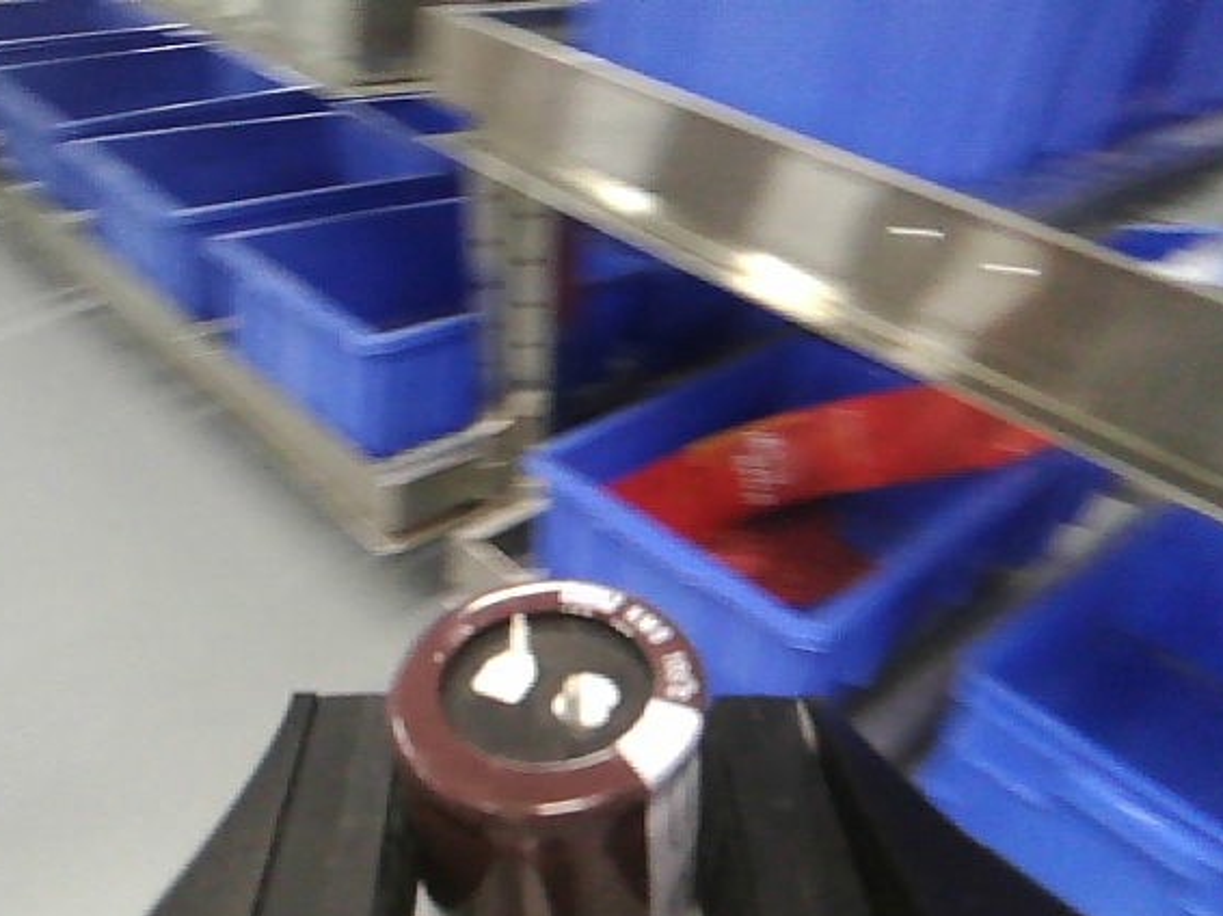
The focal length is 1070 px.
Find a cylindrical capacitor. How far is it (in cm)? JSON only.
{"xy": [545, 707], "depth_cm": 10.9}
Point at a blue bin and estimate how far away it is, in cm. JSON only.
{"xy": [1116, 772], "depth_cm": 77.6}
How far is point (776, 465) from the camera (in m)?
1.142
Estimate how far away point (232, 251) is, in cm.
148.0
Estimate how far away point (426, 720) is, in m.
0.108
